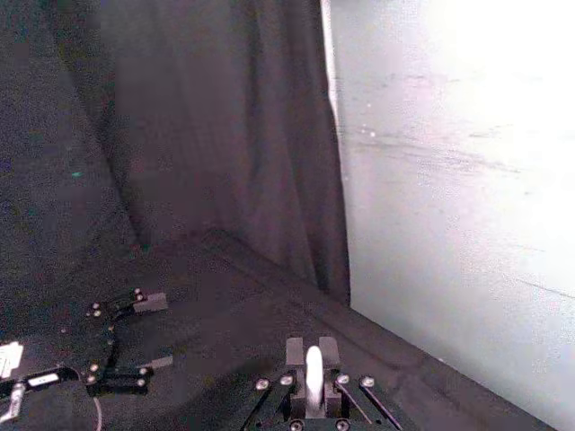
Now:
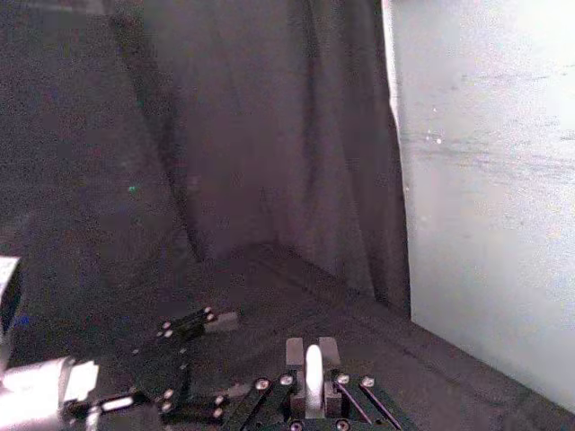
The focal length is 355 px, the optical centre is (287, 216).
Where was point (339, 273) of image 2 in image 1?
[283, 260]
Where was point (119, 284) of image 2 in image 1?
[58, 271]
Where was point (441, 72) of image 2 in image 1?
[374, 69]
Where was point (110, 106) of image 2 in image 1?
[45, 89]
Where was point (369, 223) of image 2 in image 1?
[311, 211]
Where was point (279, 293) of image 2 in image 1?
[218, 277]
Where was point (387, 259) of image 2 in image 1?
[328, 246]
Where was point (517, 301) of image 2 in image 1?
[439, 283]
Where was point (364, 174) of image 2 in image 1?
[305, 165]
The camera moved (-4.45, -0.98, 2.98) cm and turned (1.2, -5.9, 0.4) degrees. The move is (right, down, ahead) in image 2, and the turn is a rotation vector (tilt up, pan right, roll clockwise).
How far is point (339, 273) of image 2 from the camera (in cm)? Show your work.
In image 1: (283, 260)
Lens distortion: small
Corrected for the turn = (283, 260) rotated by (-1.2, 5.9, -0.4) degrees = (320, 268)
Parallax in x = 320 - 339 = -19 px
Pixels from centre = 320 - 287 = 33 px
Depth = (focal length * move right - pixels from centre * move ahead) / parallax = (355 * (-4.45) - 33 * 2.98) / (-19) = (-1579.75 - 98.34) / (-19) = -1678.09 / (-19) = 88.3 cm
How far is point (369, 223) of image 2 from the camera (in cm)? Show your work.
In image 1: (311, 211)
Lens distortion: small
Corrected for the turn = (311, 211) rotated by (-1.2, 5.9, -0.4) degrees = (348, 218)
Parallax in x = 348 - 369 = -21 px
Pixels from centre = 348 - 287 = 61 px
Depth = (focal length * move right - pixels from centre * move ahead) / parallax = (355 * (-4.45) - 61 * 2.98) / (-21) = (-1579.75 - 181.78) / (-21) = -1761.53 / (-21) = 83.9 cm
